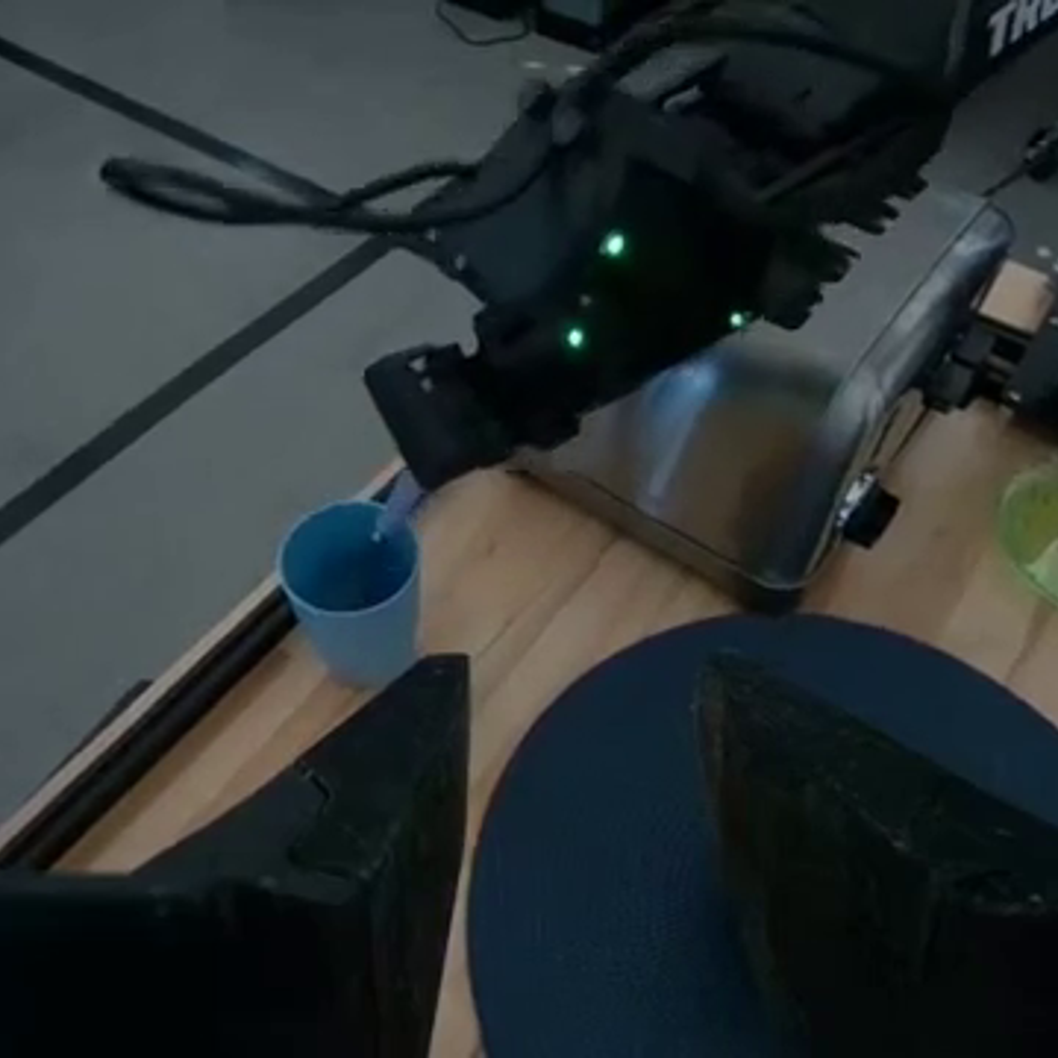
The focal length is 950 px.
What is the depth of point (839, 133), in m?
0.33
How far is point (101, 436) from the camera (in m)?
1.86
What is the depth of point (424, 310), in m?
2.12
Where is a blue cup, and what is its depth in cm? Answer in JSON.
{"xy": [351, 574], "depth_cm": 56.8}
